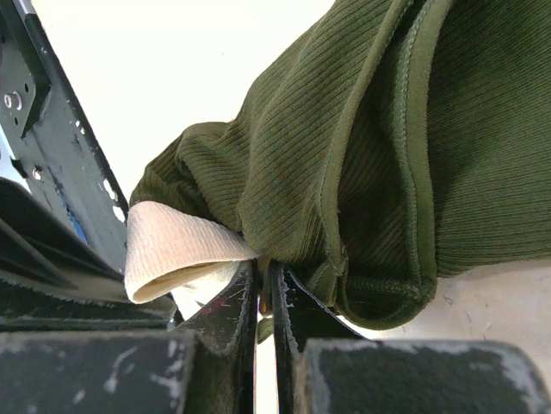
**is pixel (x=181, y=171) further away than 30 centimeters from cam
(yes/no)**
no

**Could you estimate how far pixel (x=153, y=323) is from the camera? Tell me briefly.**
13.0 centimeters from the camera.

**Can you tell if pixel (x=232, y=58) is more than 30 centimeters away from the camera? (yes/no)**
no

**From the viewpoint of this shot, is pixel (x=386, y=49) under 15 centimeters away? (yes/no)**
yes

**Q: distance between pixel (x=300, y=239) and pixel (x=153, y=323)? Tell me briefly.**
It's about 6.2 centimeters.

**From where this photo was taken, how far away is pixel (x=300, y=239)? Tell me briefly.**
Close to 11.2 centimeters.

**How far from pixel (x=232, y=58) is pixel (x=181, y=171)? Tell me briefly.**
Around 4.8 centimeters, point to point.

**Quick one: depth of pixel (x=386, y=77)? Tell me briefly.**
8.7 centimeters or so.

